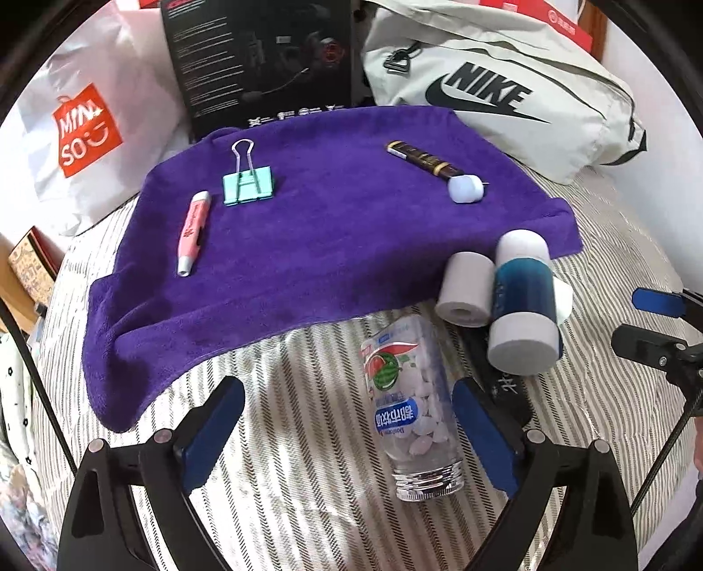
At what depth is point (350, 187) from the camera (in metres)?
0.208

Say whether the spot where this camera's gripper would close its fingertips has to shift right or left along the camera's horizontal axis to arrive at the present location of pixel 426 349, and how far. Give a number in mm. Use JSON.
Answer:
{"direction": "right", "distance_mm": 34}

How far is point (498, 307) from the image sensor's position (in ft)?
0.367

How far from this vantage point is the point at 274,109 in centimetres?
26.2

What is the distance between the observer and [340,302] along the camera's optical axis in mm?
137

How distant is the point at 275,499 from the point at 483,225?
23.0cm

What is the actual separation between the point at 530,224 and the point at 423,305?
0.093 meters

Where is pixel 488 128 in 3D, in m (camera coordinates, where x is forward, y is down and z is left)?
(0.231, -0.205, -0.163)

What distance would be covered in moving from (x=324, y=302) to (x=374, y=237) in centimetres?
7.1

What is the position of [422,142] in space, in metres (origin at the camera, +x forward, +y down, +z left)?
(0.249, -0.178, -0.082)

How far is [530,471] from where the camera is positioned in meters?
0.050

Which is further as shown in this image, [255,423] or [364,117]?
[364,117]

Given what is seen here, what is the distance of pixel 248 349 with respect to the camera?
148 mm

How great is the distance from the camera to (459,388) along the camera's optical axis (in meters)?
0.101

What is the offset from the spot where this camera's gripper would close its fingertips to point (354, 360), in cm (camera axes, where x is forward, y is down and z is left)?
(1.3, -0.4, -0.4)

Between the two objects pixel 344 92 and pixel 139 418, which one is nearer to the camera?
pixel 139 418

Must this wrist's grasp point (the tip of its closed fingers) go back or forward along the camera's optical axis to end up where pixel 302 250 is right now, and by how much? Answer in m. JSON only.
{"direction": "forward", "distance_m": 0.046}

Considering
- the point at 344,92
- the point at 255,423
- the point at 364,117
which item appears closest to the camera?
the point at 255,423

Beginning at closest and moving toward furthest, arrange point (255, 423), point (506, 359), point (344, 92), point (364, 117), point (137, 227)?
1. point (506, 359)
2. point (255, 423)
3. point (137, 227)
4. point (364, 117)
5. point (344, 92)

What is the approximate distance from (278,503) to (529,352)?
0.139 meters

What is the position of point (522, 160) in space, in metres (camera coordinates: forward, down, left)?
(0.243, -0.177, -0.214)

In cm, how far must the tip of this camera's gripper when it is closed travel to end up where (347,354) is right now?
1.7

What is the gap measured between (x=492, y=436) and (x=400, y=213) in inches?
6.49

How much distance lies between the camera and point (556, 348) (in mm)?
92

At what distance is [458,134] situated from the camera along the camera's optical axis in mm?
228

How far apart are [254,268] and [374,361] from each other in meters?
0.101
